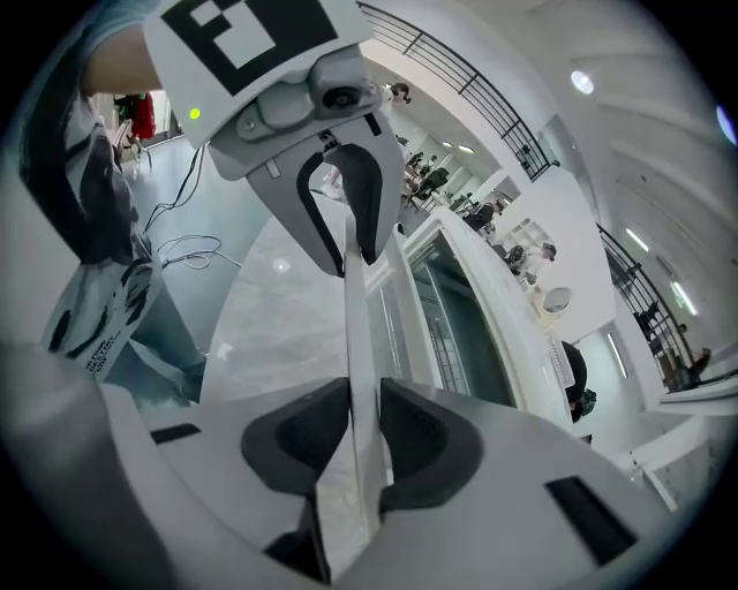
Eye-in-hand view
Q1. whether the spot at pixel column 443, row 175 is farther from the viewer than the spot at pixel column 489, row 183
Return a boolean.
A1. False

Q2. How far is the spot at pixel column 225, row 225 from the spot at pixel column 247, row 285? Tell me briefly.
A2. roughly 1297 mm

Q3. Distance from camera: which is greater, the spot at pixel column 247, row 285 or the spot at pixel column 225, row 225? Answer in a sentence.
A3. The spot at pixel column 225, row 225 is farther.

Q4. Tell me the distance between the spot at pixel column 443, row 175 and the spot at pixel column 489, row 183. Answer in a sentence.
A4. I get 1970 mm.

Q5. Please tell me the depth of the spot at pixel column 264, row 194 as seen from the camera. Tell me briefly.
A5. Looks like 92 mm.

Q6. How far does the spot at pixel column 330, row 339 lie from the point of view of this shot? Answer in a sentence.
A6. I'd estimate 331 mm.

